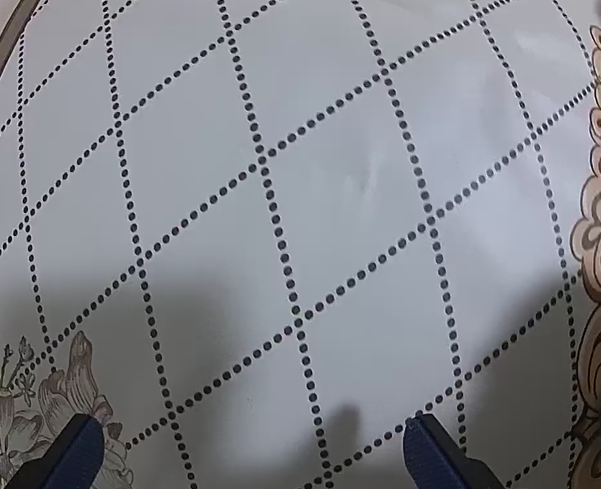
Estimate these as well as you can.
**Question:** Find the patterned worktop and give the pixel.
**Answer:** (x=314, y=154)

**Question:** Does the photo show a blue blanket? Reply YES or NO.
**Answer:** NO

